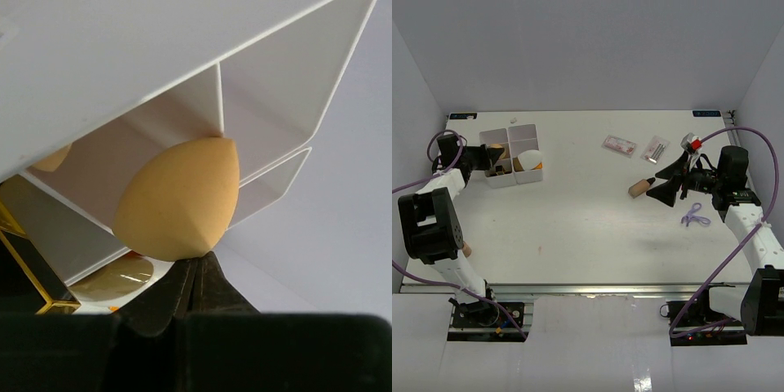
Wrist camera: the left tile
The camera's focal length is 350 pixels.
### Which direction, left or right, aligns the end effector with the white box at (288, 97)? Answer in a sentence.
The lateral correction needed for the white box at (288, 97) is to the right.

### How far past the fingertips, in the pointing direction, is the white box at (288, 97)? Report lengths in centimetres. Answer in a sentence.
The forward distance from the fingertips along the tool axis to the white box at (288, 97) is 6.3 centimetres.

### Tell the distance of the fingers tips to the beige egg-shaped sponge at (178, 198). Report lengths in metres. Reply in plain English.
Straight-line range from the fingertips to the beige egg-shaped sponge at (178, 198): 0.037 metres.

